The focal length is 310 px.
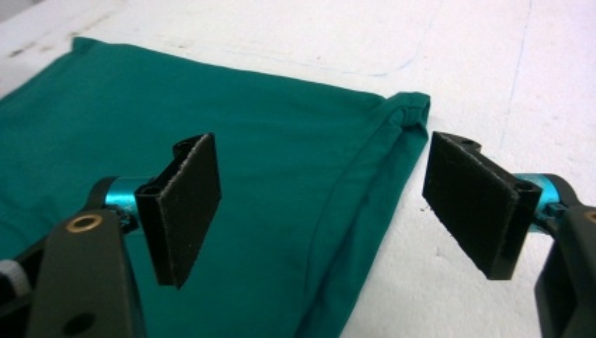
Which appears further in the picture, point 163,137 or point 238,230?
point 163,137

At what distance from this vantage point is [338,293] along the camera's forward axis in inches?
5.60

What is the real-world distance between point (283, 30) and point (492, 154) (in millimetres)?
224

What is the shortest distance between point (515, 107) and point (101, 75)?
13.68 inches

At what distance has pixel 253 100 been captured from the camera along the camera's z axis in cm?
23.5

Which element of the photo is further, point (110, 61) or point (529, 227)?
point (110, 61)

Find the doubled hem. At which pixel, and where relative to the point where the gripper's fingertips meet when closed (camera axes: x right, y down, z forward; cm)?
(376, 193), offset (3.5, 0.7, 5.8)

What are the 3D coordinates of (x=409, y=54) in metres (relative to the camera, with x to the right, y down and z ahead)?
(0.092, -0.093, 0.249)

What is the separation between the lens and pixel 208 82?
25.9cm

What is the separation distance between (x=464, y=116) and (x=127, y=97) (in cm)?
26.7

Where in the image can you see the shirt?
(267, 141)

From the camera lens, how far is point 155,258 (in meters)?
0.077

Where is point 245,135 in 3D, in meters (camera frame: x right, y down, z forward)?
(-0.036, -0.023, 0.212)

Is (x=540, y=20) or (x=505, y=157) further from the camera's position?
(x=540, y=20)

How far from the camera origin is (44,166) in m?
0.226

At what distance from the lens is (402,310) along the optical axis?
13.6 centimetres

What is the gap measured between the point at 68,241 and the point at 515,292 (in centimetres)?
16.4

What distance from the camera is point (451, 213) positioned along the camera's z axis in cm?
9.4

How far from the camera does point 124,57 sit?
0.306 metres
